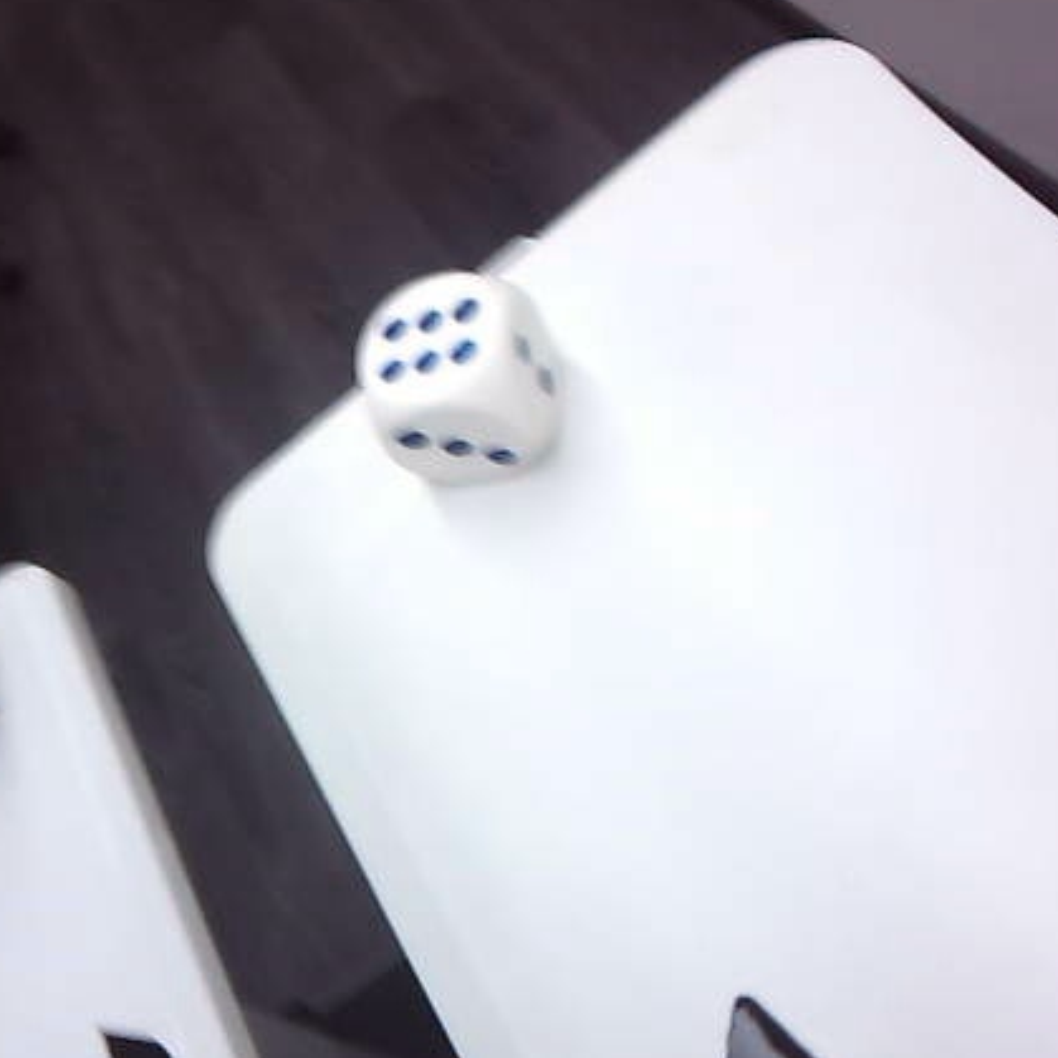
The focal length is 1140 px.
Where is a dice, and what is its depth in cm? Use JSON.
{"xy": [455, 354], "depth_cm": 56.6}
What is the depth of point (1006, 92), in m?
1.203
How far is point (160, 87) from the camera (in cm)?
230.7
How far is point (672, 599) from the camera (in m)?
0.550
